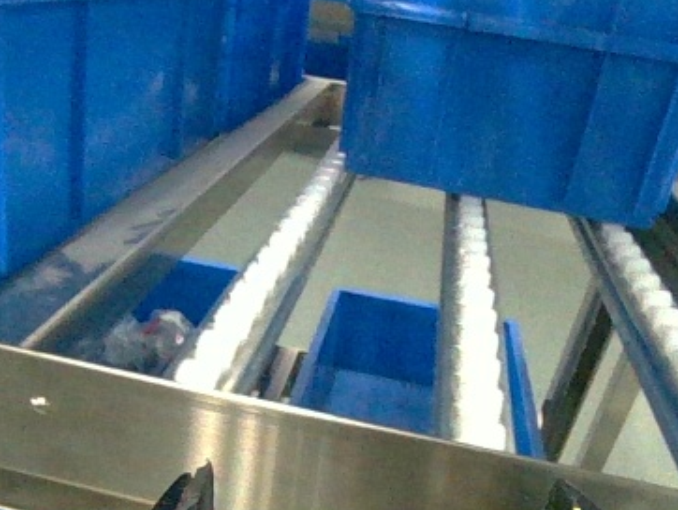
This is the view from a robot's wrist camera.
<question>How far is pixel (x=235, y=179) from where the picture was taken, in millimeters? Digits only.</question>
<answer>678</answer>
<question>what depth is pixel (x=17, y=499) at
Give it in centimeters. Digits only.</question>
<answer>35.2</answer>
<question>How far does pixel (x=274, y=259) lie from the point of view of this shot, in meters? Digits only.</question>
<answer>0.549</answer>
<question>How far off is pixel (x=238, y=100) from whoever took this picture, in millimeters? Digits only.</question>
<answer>853</answer>
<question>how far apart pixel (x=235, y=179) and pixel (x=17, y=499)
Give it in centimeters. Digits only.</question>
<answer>38.0</answer>
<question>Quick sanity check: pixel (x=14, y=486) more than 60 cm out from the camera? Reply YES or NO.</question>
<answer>NO</answer>
